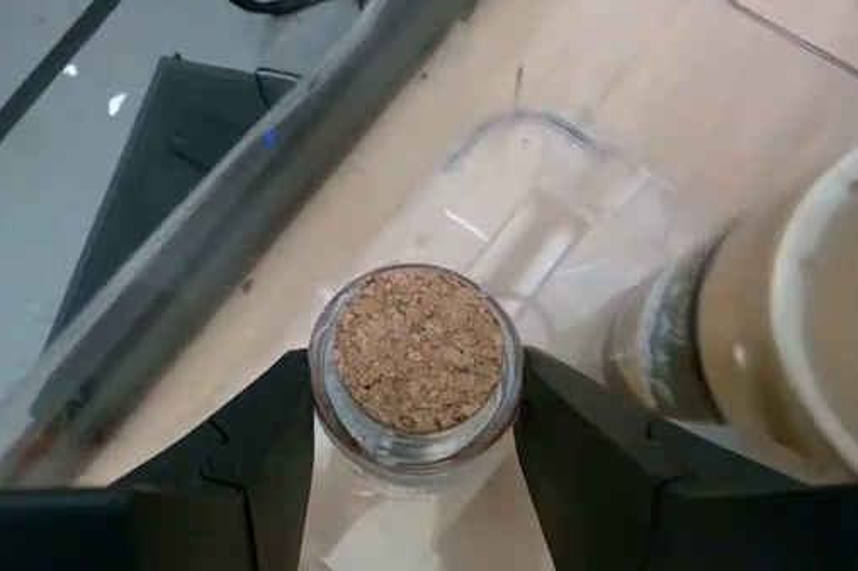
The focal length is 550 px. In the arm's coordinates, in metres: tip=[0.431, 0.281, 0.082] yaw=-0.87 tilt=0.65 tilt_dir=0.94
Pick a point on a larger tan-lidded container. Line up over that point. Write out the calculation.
Larger tan-lidded container: at (812, 333)
Going straight down, the gripper lands at: (407, 366)
Error right in the image ≈ 0.051 m
Error up in the image ≈ -0.001 m
Image right, in the arm's axes = (cos(yaw), sin(yaw)) = (cos(-0.87), sin(-0.87)) = (0.645, -0.764)
Image up, in the arm's axes = (-sin(yaw), cos(yaw)) = (0.764, 0.645)
Move = error right · image right + error up · image up = 0.051 · (0.645, -0.764) + (-0.001) · (0.764, 0.645) = (0.032, -0.040) m
Target = tip + move = (0.431, 0.281) + (0.032, -0.040) = (0.463, 0.241) m
Distance to move = √(0.032² + (-0.040)²) = 0.051 m
Lined up before moving (within 0.02 m)? 0.051 ≥ 0.02, so no
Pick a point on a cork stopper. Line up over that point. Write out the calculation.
Cork stopper: at (422, 359)
Going straight down, the gripper lands at: (407, 366)
Error right in the image ≈ 0.005 m
Error up in the image ≈ -0.002 m
Image right, in the arm's axes = (cos(yaw), sin(yaw)) = (cos(-0.87), sin(-0.87)) = (0.645, -0.764)
Image up, in the arm's axes = (-sin(yaw), cos(yaw)) = (0.764, 0.645)
Move = error right · image right + error up · image up = 0.005 · (0.645, -0.764) + (-0.002) · (0.764, 0.645) = (0.002, -0.005) m
Target = tip + move = (0.431, 0.281) + (0.002, -0.005) = (0.433, 0.276) m
Distance to move = √(0.002² + (-0.005)²) = 0.005 m
Lined up before moving (within 0.02 m)? 0.005 < 0.02, so yes
